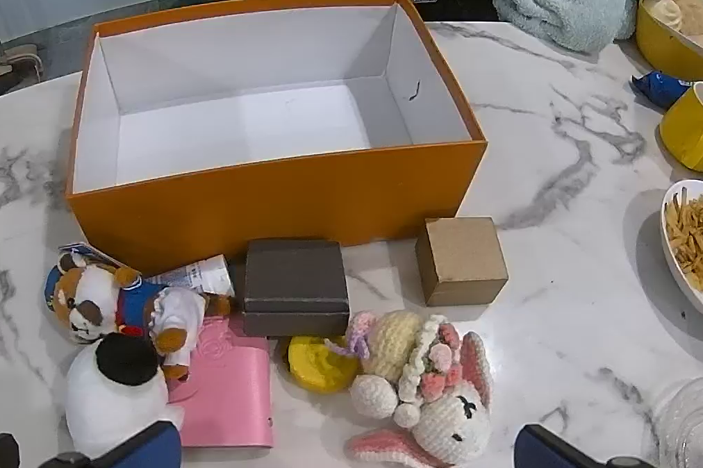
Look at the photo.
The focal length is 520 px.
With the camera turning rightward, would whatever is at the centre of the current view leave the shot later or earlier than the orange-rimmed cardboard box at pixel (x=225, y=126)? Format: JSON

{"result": "later"}

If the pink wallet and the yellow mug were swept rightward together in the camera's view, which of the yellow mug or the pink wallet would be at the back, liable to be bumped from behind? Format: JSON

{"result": "the pink wallet"}

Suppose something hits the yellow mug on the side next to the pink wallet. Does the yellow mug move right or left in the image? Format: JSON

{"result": "right"}

